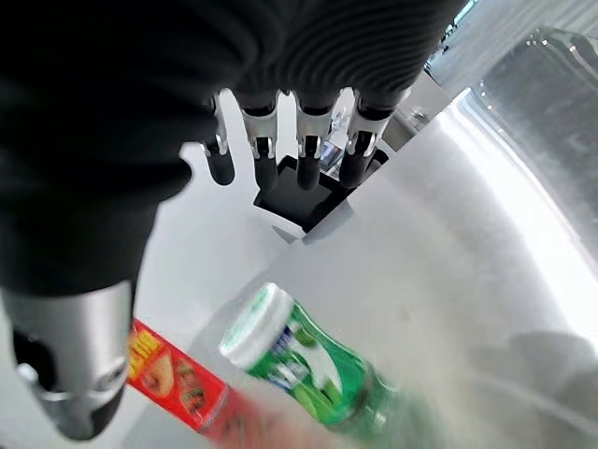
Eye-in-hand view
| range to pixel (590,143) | 27.3 centimeters. |
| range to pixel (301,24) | 6.5 centimeters. |
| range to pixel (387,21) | 6.6 centimeters. |
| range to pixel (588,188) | 24.7 centimeters. |
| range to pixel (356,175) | 19.0 centimeters. |
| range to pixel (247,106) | 16.0 centimeters. |
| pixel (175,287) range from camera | 73.9 centimeters. |
